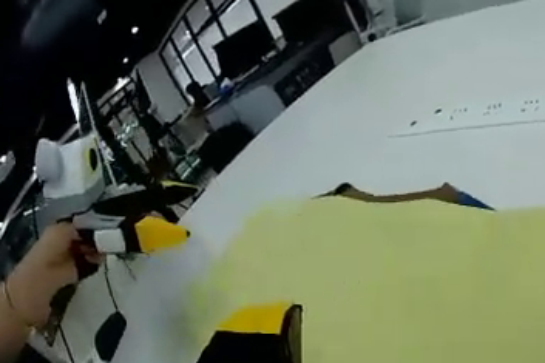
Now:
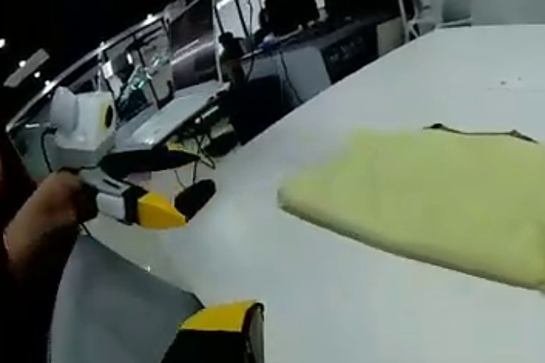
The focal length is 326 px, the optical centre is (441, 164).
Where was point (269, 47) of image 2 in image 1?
[226, 92]
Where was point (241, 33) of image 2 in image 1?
[209, 79]
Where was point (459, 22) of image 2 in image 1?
[411, 23]
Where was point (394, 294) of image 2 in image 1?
out of view
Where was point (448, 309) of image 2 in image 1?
out of view
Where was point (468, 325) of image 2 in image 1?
out of view
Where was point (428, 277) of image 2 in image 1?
out of view
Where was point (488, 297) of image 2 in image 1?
out of view
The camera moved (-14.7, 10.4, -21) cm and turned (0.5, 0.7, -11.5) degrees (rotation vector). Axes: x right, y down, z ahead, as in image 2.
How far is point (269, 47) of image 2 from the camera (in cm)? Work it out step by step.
Match in image 1: (226, 92)
Lens distortion: too large to triangulate
Estimated depth ≈ 235.1 cm
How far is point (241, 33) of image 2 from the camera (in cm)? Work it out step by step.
Match in image 1: (209, 79)
Lens distortion: too large to triangulate
Estimated depth ≈ 461.5 cm
